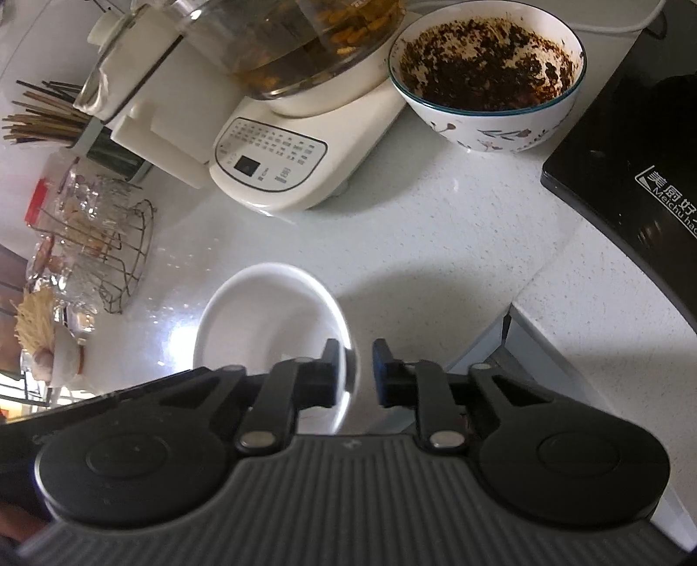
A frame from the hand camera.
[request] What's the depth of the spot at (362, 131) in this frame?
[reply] Close to 0.200 meters.
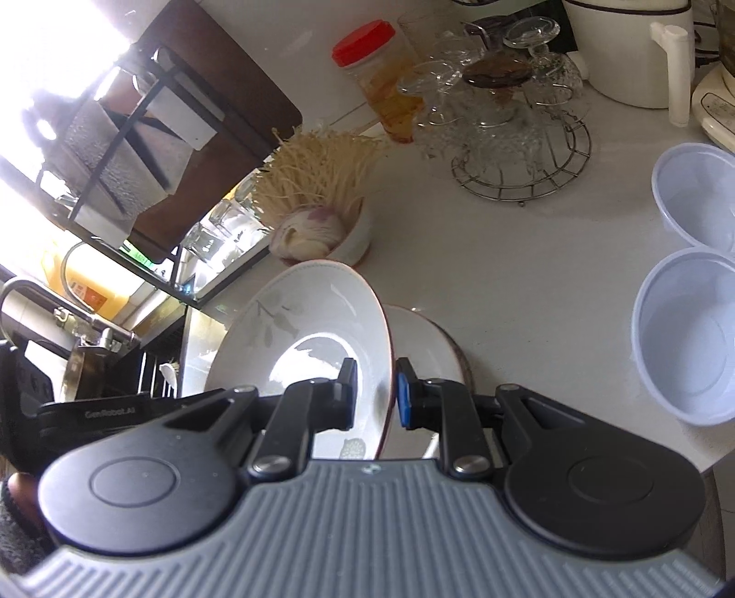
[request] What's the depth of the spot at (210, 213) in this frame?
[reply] Close to 0.519 meters.
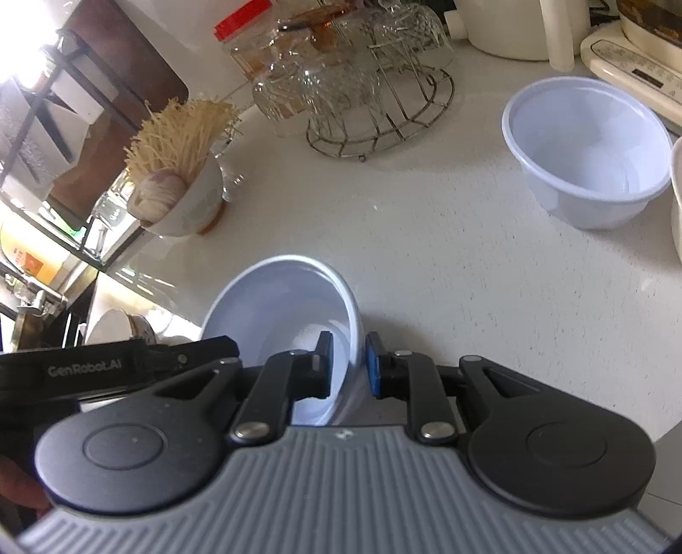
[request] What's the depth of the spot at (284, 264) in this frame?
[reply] Close to 0.166 meters.
